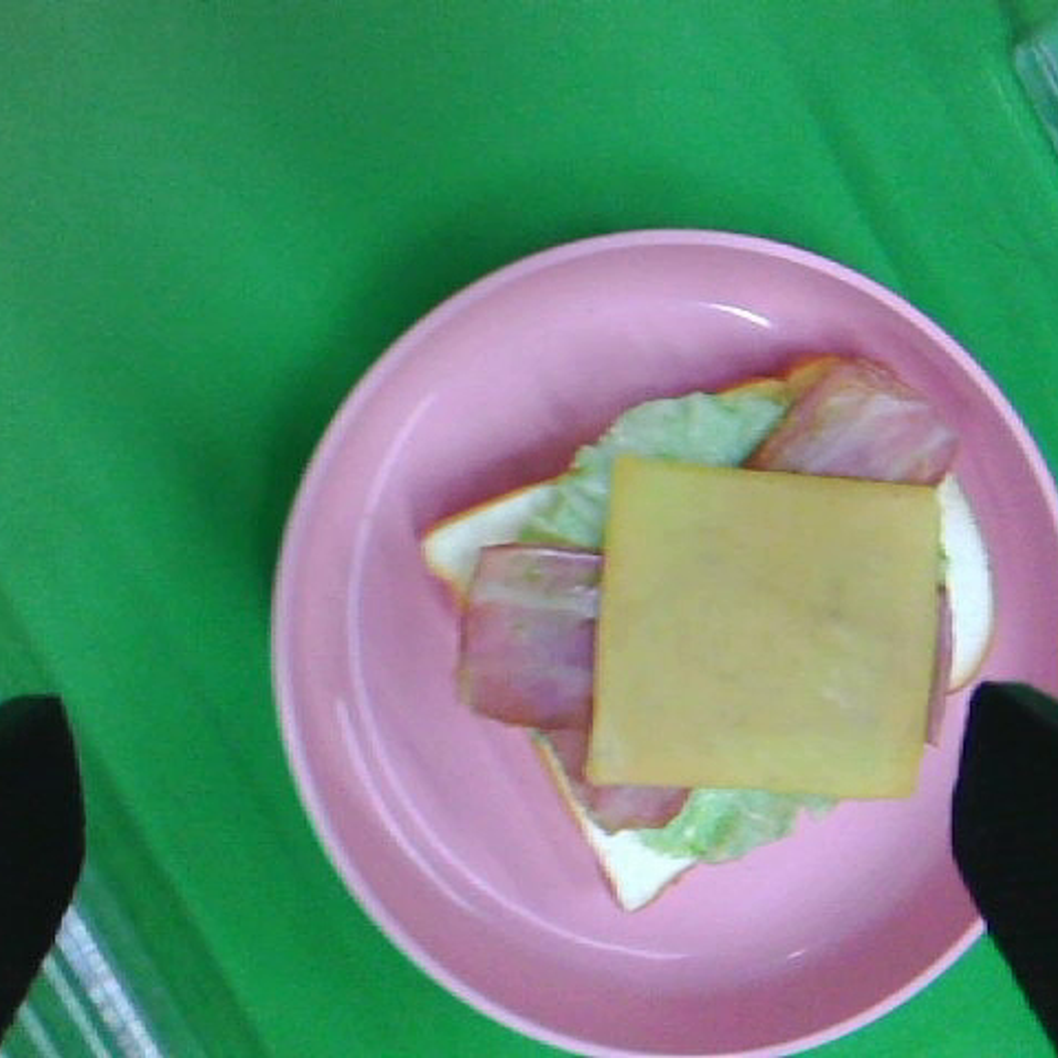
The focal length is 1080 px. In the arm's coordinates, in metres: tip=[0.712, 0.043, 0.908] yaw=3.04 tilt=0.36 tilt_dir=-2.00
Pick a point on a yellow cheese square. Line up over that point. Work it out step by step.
Yellow cheese square: at (763, 624)
Where the gripper would land: (427, 582)
Error right in the image ≈ 0.082 m
Error up in the image ≈ -0.007 m
Image right, in the arm's axes = (cos(yaw), sin(yaw)) = (cos(3.04), sin(3.04)) = (-0.995, 0.101)
Image up, in the arm's axes = (-sin(yaw), cos(yaw)) = (-0.101, -0.995)
Move = error right × image right + error up × image up = 0.082 × (-0.995, 0.101) + (-0.007) × (-0.101, -0.995) = (-0.081, 0.015) m
Target = tip + move = (0.712, 0.043) + (-0.081, 0.015) = (0.631, 0.058) m
Length of the move = √((-0.081)² + 0.015²) = 0.082 m
Lined up to begin with (within 0.02 m)? 0.082 ≥ 0.02, so no
